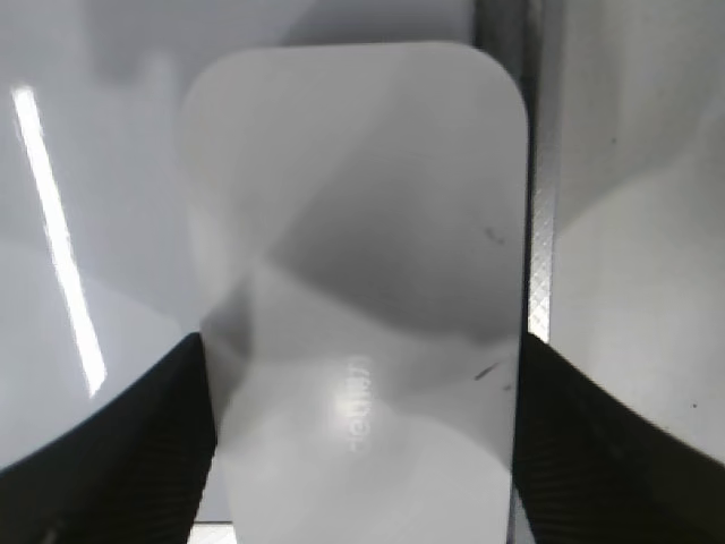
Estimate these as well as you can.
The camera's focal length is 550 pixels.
Aiming the end effector at the white eraser near (357, 285) requires, in the camera image, a move up.
Looking through the camera, the white eraser near (357, 285) is about 10.3 centimetres away.
